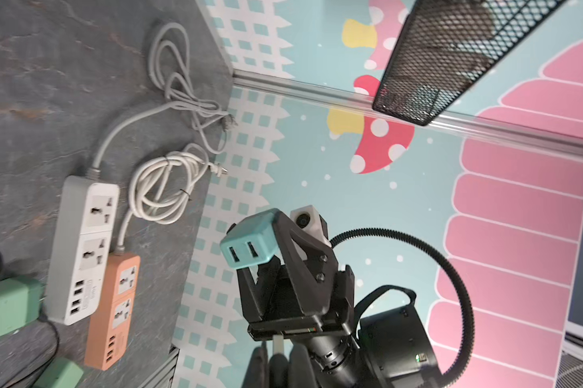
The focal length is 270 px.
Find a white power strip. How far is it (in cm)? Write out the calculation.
Location: (88, 197)
Edge pixels: (67, 324), (93, 180)
Apparent span = √((93 − 67)² + (324 − 180)²) = 146 px
Physical span ≈ 15.6 cm
Depth = focal length × physical span ÷ apparent span = 270 × 15.6 ÷ 146 = 28.8 cm
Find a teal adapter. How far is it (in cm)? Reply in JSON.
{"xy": [8, 309], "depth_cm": 23.9}
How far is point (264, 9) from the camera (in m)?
0.51
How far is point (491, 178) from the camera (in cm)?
68.5
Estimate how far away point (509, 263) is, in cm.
66.3
